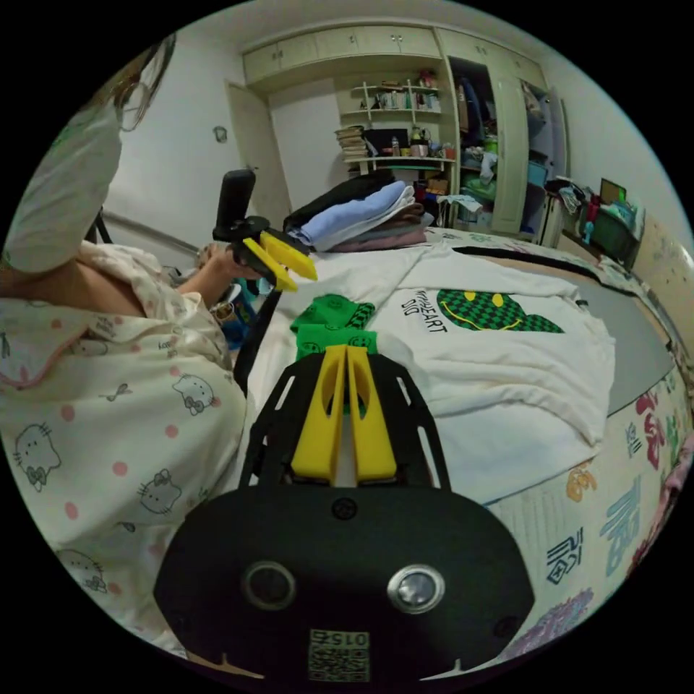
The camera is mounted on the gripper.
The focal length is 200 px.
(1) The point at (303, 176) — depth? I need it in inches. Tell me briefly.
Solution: From the lens, the point at (303, 176) is about 121.9 inches away.
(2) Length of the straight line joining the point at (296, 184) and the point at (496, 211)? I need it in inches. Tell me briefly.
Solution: The real-world distance between the point at (296, 184) and the point at (496, 211) is approximately 149.8 inches.
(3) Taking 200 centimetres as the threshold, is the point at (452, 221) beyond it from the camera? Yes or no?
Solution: yes
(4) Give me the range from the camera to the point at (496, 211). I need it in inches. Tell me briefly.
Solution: From the viewpoint of this photo, the point at (496, 211) is 96.7 inches away.
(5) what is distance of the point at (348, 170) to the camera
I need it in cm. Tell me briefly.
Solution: The distance between the lens and the point at (348, 170) is 283.3 centimetres.
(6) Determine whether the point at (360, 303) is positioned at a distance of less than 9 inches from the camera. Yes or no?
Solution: no
